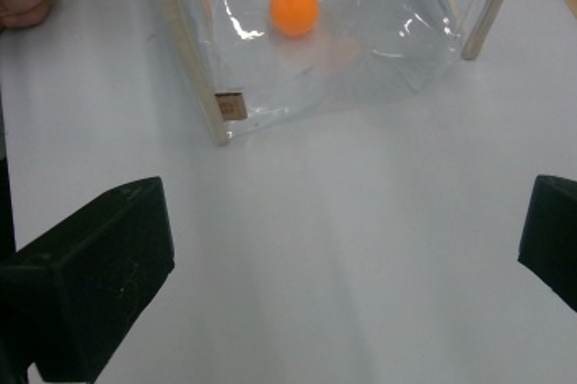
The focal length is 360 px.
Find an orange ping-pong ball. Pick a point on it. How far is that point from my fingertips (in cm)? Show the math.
Where the fingertips would meet: pixel (348, 215), depth ≈ 11.2 cm
Orange ping-pong ball: pixel (299, 23), depth ≈ 31.3 cm
Forward = object depth − fingertip depth = 31.3 − 11.2 = 20.1 cm
Right of the fingertips ≈ -2.8 cm
Down from the fingertips ≈ -15.9 cm
Total distance = √(forward² + right² + down²) = √(20.1² + (-2.8)² + (-15.9)²) = 25.8 cm
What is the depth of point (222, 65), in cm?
30.9
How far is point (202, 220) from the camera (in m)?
0.265
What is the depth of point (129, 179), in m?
0.275
